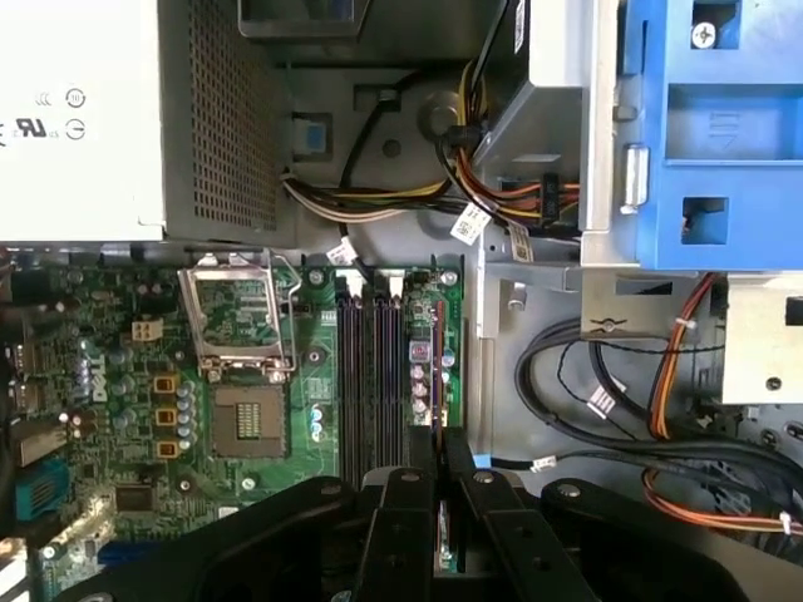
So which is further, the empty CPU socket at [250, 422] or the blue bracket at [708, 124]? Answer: empty CPU socket
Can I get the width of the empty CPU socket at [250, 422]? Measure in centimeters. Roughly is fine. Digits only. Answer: 4
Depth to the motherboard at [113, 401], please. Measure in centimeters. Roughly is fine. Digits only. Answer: 28
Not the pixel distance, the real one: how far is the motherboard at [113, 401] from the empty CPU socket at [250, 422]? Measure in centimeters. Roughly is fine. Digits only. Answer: 8
